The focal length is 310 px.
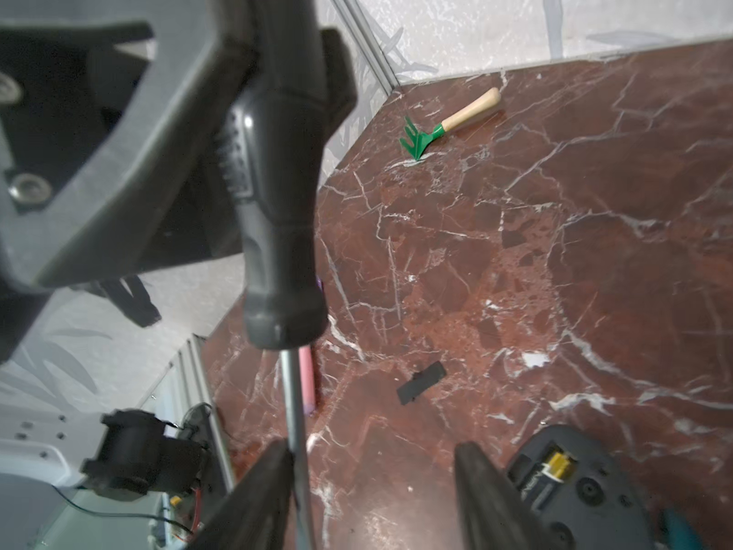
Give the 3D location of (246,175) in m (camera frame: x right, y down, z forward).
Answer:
(-0.024, -0.019, 0.063)

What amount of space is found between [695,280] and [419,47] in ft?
1.99

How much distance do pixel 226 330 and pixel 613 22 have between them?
0.77 meters

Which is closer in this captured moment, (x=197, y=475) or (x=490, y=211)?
(x=490, y=211)

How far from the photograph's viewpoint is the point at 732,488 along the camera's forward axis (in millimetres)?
179

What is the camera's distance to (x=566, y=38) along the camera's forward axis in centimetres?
44.4

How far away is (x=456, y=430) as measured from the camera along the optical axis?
284 mm

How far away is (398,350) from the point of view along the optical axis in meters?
0.36

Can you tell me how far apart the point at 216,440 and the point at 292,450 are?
1.561 feet

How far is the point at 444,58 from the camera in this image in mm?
610

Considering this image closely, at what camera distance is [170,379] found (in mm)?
669

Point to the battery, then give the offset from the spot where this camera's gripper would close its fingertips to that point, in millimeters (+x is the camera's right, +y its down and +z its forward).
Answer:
(543, 479), offset (109, 69, 96)

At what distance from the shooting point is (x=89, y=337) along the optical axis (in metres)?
0.61

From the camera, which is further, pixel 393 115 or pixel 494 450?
pixel 393 115

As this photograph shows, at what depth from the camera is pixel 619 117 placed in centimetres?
34.0

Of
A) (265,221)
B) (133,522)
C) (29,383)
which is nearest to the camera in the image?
(265,221)

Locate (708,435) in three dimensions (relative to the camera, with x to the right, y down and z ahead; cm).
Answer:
(22.0, 9.6, 19.4)

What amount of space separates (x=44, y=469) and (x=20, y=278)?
1.276 ft
